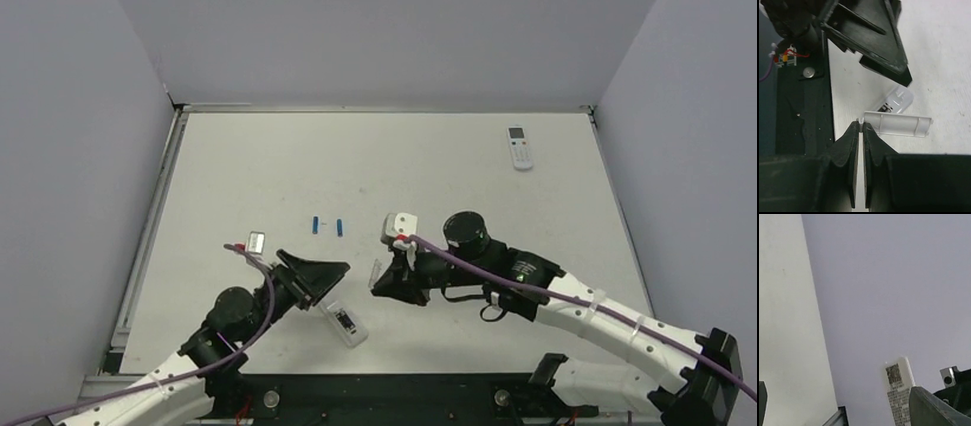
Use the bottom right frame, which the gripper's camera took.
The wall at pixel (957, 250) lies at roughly 79.8 cm from the camera.
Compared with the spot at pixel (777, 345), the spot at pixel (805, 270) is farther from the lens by 22.8 cm.
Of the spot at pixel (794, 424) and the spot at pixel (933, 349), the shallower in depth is the spot at pixel (794, 424).
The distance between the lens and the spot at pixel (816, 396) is 66.6 cm.
